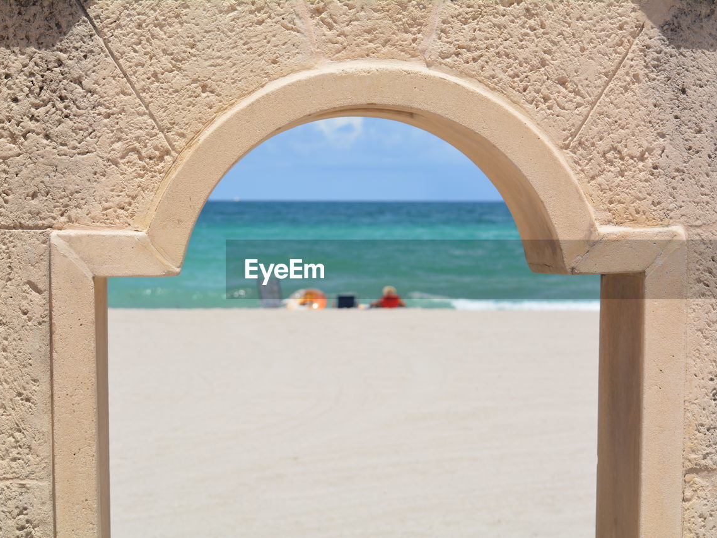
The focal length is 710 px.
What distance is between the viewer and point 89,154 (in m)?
2.59

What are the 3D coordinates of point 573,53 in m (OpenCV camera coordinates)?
(0.81, -0.81, 2.72)

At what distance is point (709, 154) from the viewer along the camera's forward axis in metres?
2.78

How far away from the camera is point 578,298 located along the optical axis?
2296 cm

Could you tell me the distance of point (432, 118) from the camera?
2.79 m

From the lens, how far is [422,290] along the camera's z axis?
25651 millimetres

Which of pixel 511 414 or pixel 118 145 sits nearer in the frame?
pixel 118 145

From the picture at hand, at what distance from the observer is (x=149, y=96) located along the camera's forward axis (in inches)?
103

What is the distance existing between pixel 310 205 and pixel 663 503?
177 feet

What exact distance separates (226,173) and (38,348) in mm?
946

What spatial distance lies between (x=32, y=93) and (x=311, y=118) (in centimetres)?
103

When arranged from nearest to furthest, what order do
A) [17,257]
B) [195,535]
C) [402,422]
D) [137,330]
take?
[17,257] → [195,535] → [402,422] → [137,330]

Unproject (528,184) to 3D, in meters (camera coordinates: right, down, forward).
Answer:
(0.64, -0.32, 2.72)

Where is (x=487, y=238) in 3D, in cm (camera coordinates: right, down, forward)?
(700, -167, 3878)

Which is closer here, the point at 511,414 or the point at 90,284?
the point at 90,284

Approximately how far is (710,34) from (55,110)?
8.13 ft

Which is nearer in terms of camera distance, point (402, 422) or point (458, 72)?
point (458, 72)

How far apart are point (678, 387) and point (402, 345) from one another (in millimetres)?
9347

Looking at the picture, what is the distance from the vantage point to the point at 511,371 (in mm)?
10421

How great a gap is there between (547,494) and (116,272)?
517 cm

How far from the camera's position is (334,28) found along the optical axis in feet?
8.67

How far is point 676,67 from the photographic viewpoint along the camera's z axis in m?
2.75

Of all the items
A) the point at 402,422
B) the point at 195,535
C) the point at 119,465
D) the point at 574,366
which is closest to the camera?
the point at 195,535
